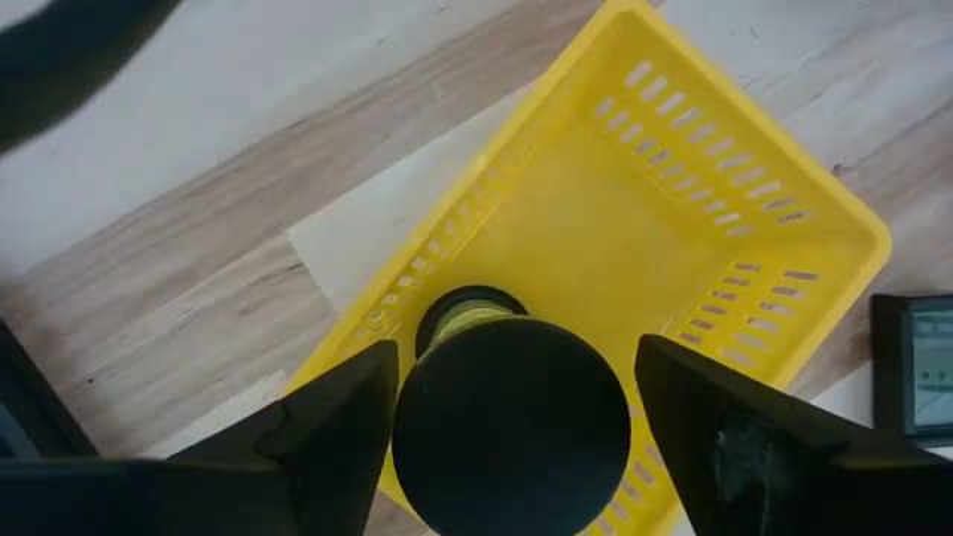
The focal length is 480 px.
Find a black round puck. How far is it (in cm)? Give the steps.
Location: (511, 425)
Edges: (393, 426), (629, 426)
Apparent size = 629 - 393 = 236 px
Physical size ≈ 4.5 cm
Distance = focal length · physical size / apparent size = 480 · 4.5 / 236 = 9.2 cm
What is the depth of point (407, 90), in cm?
18.7
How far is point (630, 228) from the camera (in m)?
0.194
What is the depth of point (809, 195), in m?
0.151
